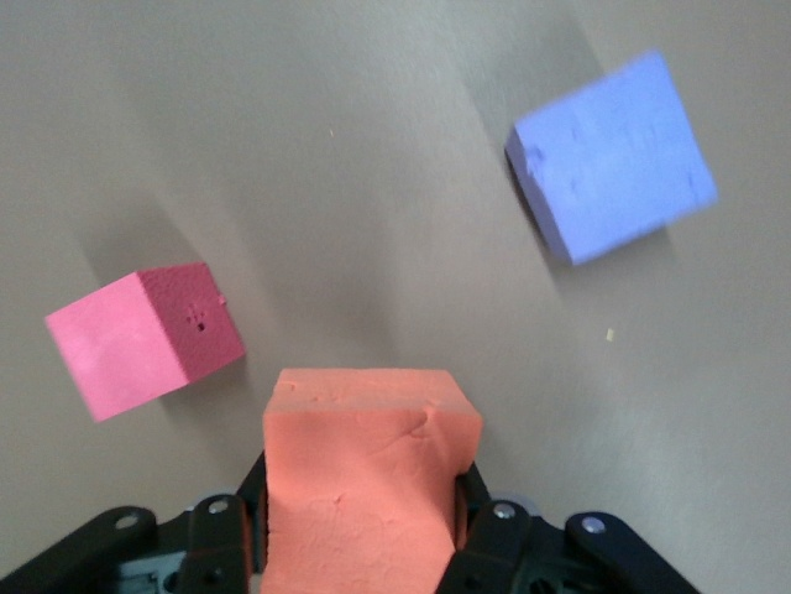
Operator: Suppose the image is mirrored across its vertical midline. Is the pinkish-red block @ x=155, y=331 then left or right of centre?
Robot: right
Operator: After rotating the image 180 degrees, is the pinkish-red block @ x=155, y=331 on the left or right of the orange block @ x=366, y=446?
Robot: right
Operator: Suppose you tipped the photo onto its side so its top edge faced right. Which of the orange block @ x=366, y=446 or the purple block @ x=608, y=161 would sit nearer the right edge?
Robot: the purple block
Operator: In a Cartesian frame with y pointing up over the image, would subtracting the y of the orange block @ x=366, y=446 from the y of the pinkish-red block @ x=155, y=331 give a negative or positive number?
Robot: positive
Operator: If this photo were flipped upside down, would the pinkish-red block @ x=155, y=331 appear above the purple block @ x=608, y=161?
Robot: yes
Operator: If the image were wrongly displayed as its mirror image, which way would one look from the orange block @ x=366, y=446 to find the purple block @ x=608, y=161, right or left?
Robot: left
